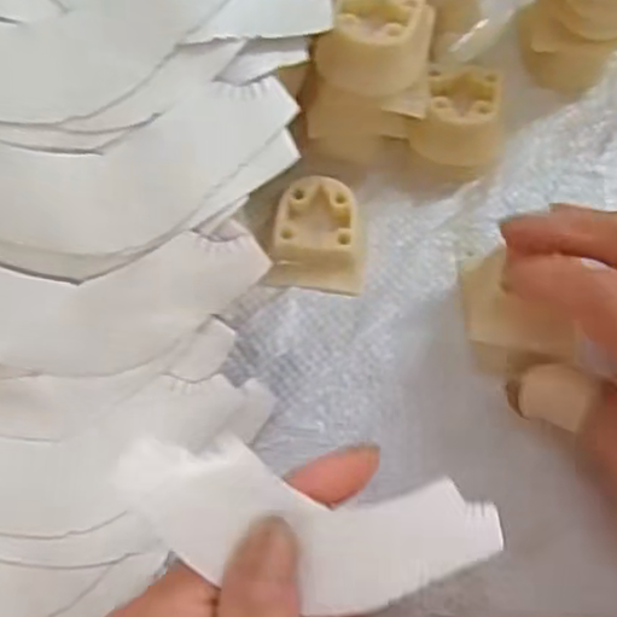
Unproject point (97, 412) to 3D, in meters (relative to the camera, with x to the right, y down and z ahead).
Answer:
(-0.069, 0.034, 0.268)

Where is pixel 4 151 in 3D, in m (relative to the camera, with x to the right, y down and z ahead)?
(-0.094, -0.049, 0.254)

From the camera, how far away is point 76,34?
251 mm

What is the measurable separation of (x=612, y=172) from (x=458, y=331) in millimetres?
98

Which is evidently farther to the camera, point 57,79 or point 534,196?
point 534,196

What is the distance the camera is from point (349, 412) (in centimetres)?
28.9

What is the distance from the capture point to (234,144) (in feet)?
0.81

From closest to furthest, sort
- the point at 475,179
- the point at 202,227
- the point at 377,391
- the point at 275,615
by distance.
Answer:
the point at 275,615
the point at 202,227
the point at 377,391
the point at 475,179

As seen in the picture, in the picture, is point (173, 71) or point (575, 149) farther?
point (575, 149)

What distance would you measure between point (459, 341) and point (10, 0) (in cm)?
18.8

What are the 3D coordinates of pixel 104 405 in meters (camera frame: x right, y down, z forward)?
(-0.067, 0.032, 0.267)

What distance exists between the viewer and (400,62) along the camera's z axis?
277 mm

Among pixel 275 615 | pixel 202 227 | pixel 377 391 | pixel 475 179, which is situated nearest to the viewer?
pixel 275 615

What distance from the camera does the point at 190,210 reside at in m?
0.25

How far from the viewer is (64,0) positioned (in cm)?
25.1

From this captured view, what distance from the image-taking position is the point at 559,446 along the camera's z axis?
0.904 ft

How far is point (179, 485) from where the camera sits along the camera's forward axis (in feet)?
0.63

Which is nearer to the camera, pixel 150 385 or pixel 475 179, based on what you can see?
pixel 150 385

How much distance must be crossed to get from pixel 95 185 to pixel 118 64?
38mm

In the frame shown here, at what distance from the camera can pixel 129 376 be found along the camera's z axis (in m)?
0.27

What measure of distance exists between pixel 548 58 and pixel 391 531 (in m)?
0.21

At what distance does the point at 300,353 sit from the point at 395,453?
0.05 meters

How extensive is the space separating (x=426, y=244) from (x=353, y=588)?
0.14m
